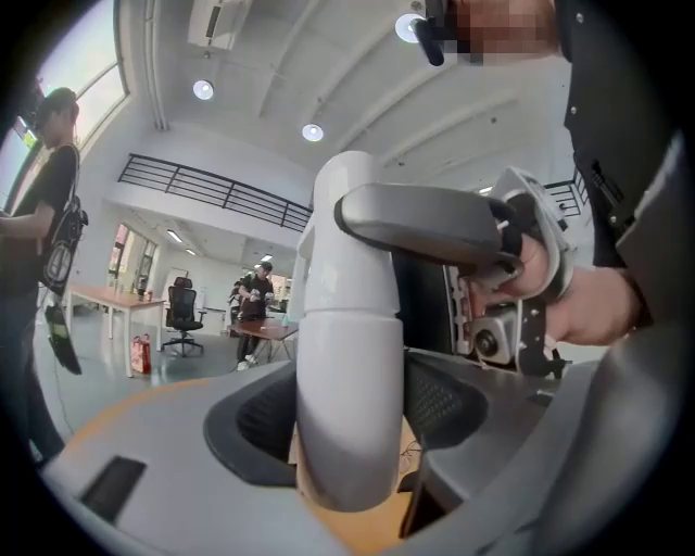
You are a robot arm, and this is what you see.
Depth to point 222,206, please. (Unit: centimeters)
Roughly 438.7cm from the viewpoint.

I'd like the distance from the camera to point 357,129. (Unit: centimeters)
I'd estimate 547.9cm.

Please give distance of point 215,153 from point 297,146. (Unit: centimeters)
331.2cm

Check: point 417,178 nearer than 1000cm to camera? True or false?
True

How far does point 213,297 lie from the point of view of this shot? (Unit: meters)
It's about 8.737m away.

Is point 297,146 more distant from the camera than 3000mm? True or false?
True

